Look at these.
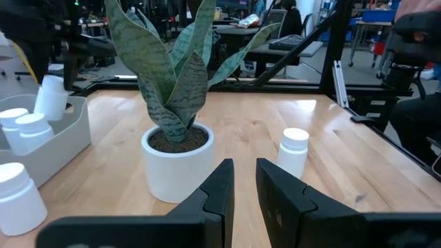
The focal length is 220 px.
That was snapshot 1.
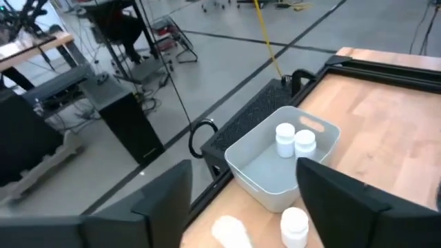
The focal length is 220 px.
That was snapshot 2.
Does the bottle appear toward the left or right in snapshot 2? Right
